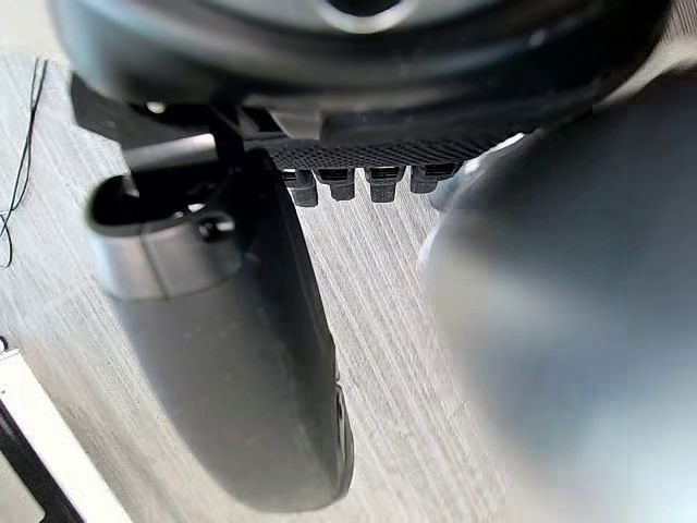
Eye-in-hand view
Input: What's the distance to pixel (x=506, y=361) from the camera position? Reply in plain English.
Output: 8.5 cm, roughly.
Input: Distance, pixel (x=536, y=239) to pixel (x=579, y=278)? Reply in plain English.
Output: About 1.6 cm apart.
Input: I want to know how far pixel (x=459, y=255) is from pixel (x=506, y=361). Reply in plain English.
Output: About 3.0 cm, straight-line.
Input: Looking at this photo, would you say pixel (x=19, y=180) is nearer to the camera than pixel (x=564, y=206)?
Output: no
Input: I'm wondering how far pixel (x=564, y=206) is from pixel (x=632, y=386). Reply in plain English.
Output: ~5.1 cm
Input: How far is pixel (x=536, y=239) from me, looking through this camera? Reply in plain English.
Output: I'd say 9.9 cm.
